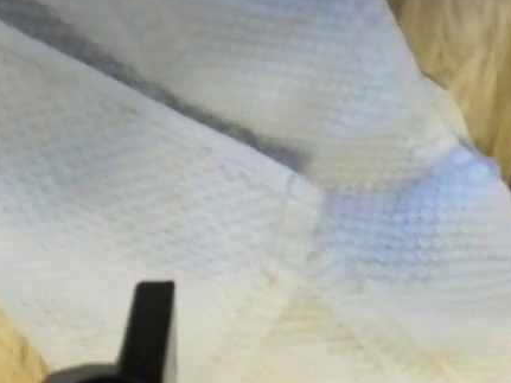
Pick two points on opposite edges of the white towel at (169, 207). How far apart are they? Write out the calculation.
Real span: about 15.7 cm
Opposite edges: (3, 310), (414, 57)
Apparent span = sqrt((414 - 3)^2 + (310 - 57)^2) = 483 px
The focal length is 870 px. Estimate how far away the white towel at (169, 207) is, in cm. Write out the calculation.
Depth = focal length * real span / apparent span = 870 * 15.7 / 483 = 28.3 cm
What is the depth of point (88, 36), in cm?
27.0
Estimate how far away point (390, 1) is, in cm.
27.9
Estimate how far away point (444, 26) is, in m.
0.283
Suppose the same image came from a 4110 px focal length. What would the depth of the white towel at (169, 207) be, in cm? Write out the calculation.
Depth = focal length * real span / apparent span = 4110 * 15.7 / 483 = 133.6 cm
